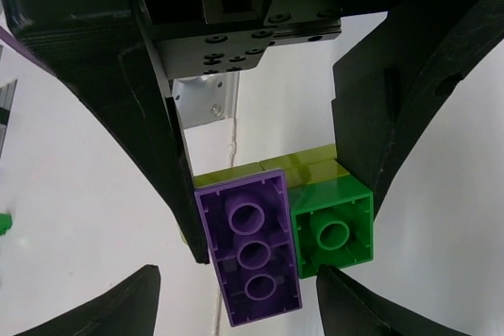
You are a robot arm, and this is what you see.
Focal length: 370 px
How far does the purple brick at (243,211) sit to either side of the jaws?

right: 0.3 centimetres

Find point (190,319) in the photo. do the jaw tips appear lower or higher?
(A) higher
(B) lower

(A) higher

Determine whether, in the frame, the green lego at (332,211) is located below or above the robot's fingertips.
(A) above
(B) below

(A) above

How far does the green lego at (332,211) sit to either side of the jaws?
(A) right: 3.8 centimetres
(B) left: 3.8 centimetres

(A) right: 3.8 centimetres

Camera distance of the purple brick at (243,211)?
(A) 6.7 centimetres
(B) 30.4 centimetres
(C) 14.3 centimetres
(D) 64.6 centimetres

(C) 14.3 centimetres

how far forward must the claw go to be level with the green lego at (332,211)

1.8 centimetres

